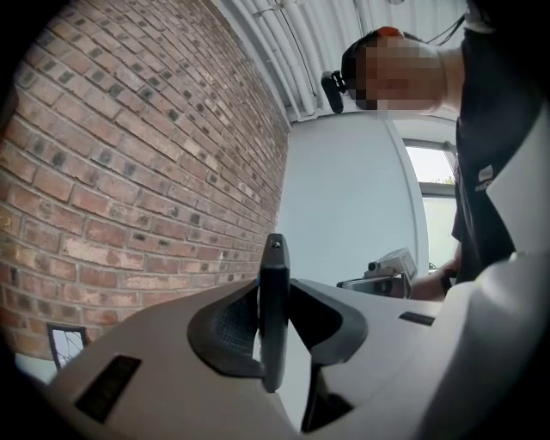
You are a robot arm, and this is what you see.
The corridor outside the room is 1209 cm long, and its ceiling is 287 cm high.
Input: Check whether the distance from the camera to pixel 217,266 exceeds 10 inches. (Y/N)
Output: Y
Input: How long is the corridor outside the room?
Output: The corridor is 1209 cm long.
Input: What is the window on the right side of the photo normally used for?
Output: It lets daylight into the room and gives a view outside.
Input: Work out how far the spot near 272,308 is from the camera's viewpoint. Use inches. A rough figure will do.
Output: 3 inches
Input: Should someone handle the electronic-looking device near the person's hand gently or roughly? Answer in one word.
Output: Gently
Input: Depth to pixel 307,211, please. Use inches. A rough figure will do.
Output: 40 inches
Input: Let me check the distance from the spot near 272,308 to pixel 344,210. Use inches. A rough figure will do.
Output: 39 inches
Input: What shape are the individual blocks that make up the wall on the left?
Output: Rectangular
